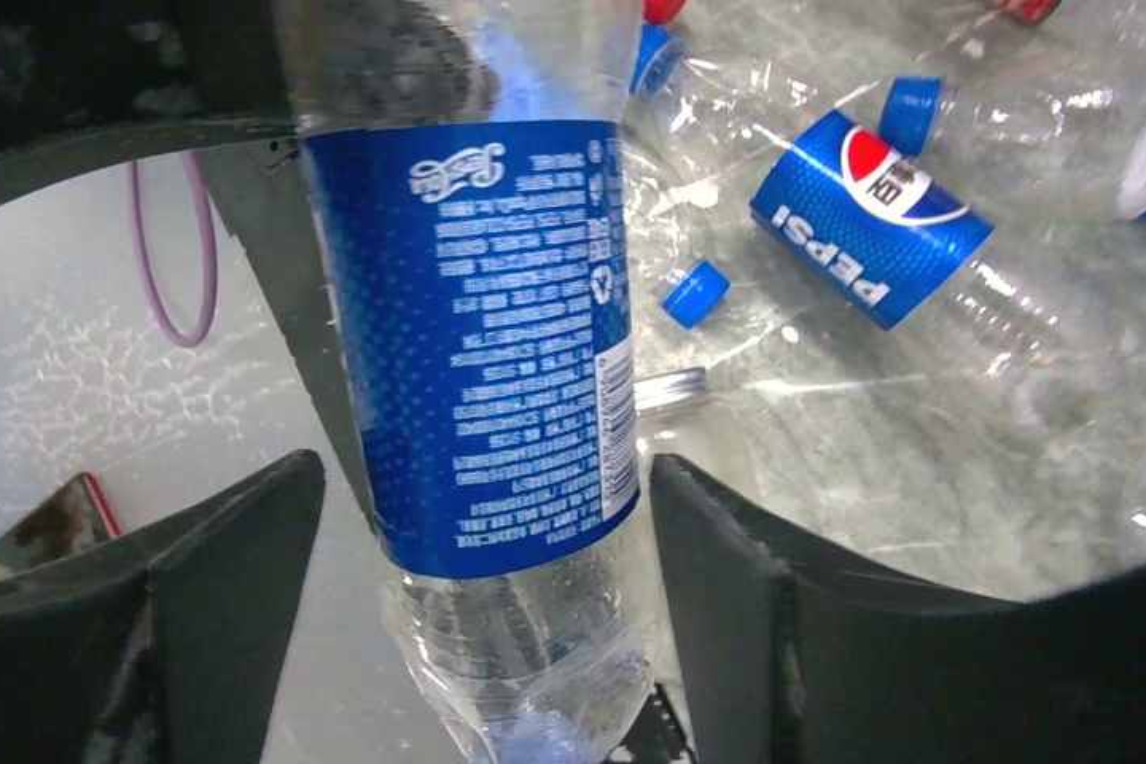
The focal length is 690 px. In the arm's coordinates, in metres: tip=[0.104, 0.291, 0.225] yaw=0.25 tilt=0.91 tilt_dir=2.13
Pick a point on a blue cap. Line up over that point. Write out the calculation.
Blue cap: pixel (705, 285)
Where the gripper would land: (487, 465)
Error right in the picture ~ 0.025 m
Error up in the picture ~ 0.059 m
Picture right, in the arm's axes = (cos(yaw), sin(yaw)) = (cos(0.25), sin(0.25)) = (0.969, 0.247)
Picture up, in the arm's axes = (-sin(yaw), cos(yaw)) = (-0.247, 0.969)
Move = error right * picture right + error up * picture up = 0.025 * (0.969, 0.247) + 0.059 * (-0.247, 0.969) = (0.010, 0.063) m
Goal = tip + move = (0.104, 0.291) + (0.010, 0.063) = (0.114, 0.354) m
Length of the move = sqrt(0.010**2 + 0.063**2) = 0.064 m
Lined up before the move (within 0.02 m)? 0.064 >= 0.02, so no
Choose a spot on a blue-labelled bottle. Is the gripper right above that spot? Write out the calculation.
Blue-labelled bottle: pixel (460, 94)
Where the gripper would land: (487, 465)
Error right in the picture ~ 0.013 m (measured in the arm's xy plane; from this camera angle, the point appears left of the landing spot)
Error up in the picture ~ 0.064 m
Picture right, in the arm's axes = (cos(yaw), sin(yaw)) = (cos(0.25), sin(0.25)) = (0.969, 0.247)
Picture up, in the arm's axes = (-sin(yaw), cos(yaw)) = (-0.247, 0.969)
Move = error right * picture right + error up * picture up = 0.013 * (0.969, 0.247) + 0.064 * (-0.247, 0.969) = (-0.003, 0.065) m
Goal = tip + move = (0.104, 0.291) + (-0.003, 0.065) = (0.101, 0.356) m
Length of the move = sqrt((-0.003)**2 + 0.065**2) = 0.065 m
Lined up (within 0.02 m)? 0.065 >= 0.02, so no
